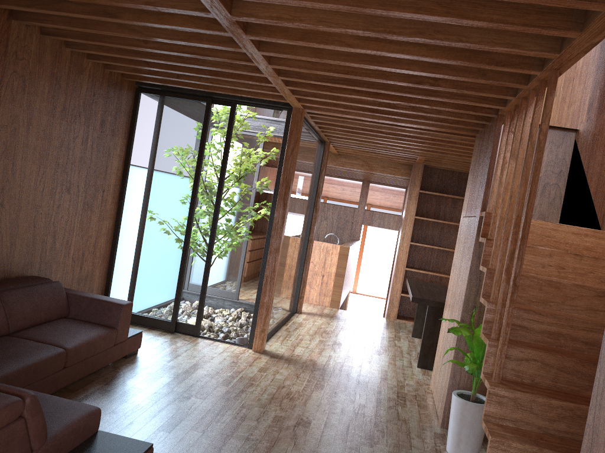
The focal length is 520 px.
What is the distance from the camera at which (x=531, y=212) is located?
2609 millimetres

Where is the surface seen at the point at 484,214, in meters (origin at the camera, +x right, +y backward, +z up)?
(1.17, -3.54, 0.10)

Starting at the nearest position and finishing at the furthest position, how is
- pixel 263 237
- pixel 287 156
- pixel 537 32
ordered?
pixel 537 32
pixel 287 156
pixel 263 237

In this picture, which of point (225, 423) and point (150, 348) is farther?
point (150, 348)

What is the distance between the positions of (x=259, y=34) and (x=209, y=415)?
234cm

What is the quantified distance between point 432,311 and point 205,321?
2.59 m

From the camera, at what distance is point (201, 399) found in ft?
11.7

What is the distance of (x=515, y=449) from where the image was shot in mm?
2366

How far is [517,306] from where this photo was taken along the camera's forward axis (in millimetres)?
2996

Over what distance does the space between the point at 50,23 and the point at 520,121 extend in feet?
9.90

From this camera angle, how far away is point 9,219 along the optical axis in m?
3.68

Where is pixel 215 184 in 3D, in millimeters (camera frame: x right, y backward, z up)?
(-915, -5004, 432)

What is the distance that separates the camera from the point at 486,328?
9.72 feet

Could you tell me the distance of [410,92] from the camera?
3.57 meters

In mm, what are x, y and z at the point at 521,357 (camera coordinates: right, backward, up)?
(1101, -2743, -672)

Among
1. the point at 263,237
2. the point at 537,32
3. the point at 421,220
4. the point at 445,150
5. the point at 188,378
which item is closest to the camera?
the point at 537,32

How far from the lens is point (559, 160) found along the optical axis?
15.0ft

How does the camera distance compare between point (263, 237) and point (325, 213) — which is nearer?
point (263, 237)

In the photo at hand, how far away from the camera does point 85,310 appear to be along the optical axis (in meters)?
3.92

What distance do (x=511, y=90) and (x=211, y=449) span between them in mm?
2751

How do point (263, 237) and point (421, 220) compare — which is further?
point (263, 237)

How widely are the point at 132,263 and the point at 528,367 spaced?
3.74 metres

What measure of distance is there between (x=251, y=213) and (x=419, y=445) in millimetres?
3249
